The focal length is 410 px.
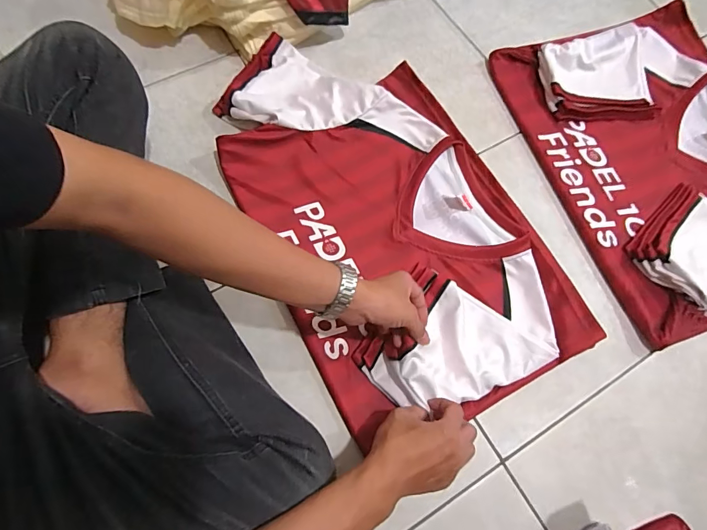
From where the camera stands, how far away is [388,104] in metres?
0.686

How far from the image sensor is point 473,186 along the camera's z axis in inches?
25.58

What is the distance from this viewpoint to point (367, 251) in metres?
0.622

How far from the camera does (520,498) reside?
52.0 centimetres

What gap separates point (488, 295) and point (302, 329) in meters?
0.275

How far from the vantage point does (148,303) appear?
0.525 m

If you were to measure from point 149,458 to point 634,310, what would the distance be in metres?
0.653

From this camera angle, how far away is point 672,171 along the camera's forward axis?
67.1cm

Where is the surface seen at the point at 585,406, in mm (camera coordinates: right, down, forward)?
(315, 193, 560)

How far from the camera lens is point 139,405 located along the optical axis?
18.50 inches

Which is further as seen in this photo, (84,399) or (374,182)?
(374,182)

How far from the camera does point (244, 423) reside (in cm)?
42.9

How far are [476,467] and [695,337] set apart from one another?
37.2cm

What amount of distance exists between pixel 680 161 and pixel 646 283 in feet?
0.761

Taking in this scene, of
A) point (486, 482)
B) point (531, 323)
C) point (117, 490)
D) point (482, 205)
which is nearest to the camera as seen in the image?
point (117, 490)

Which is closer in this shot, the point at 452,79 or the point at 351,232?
the point at 351,232

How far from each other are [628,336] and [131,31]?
0.948 metres

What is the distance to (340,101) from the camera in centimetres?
68.5

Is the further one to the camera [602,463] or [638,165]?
[638,165]

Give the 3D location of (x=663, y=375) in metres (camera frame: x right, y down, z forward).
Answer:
(0.430, 0.153, 0.572)

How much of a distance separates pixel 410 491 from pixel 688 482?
38.9cm

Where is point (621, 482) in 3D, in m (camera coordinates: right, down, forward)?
(0.347, 0.282, 0.534)

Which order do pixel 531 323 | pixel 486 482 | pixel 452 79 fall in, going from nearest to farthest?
1. pixel 486 482
2. pixel 531 323
3. pixel 452 79
